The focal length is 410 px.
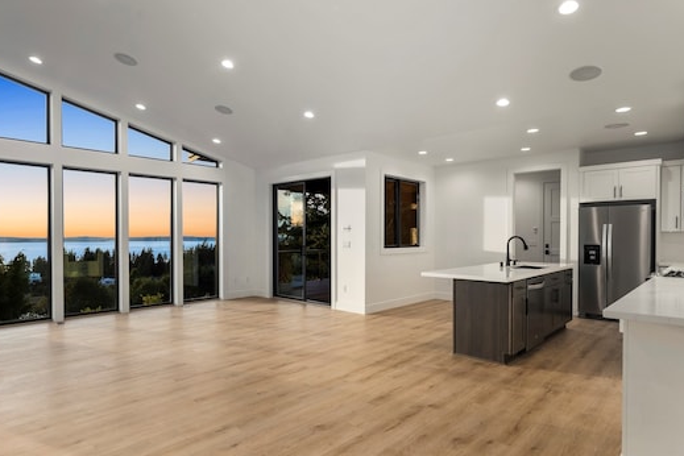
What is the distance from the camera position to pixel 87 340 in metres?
4.92

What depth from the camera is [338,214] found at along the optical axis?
7.01 meters

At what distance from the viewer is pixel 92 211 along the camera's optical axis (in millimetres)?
6455

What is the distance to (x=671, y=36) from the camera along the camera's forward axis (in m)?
3.56

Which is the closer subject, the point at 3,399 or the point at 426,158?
the point at 3,399

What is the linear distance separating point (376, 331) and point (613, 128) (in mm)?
4177

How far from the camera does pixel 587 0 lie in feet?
10.3

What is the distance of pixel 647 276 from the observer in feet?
19.5

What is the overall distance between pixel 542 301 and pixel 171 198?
619 centimetres

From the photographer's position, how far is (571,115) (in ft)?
16.9

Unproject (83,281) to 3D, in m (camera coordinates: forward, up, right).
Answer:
(6.34, -0.86, -4.17)

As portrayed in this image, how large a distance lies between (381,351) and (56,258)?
5024mm

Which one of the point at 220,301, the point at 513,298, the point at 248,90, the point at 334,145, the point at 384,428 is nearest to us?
the point at 384,428

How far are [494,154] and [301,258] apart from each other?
13.0ft

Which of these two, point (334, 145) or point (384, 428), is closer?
point (384, 428)

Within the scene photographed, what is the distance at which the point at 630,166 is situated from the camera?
609 centimetres

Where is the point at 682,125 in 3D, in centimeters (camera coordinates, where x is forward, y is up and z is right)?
(556, 132, 440)

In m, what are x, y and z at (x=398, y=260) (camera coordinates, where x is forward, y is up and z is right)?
(7.35, -0.58, 1.00)

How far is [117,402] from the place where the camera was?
3110 mm

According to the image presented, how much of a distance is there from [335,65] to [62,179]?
15.3 feet

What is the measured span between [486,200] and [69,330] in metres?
7.09

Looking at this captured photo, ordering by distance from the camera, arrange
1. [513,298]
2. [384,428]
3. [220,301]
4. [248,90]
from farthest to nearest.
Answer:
[220,301], [248,90], [513,298], [384,428]

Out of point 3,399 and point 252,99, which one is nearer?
point 3,399
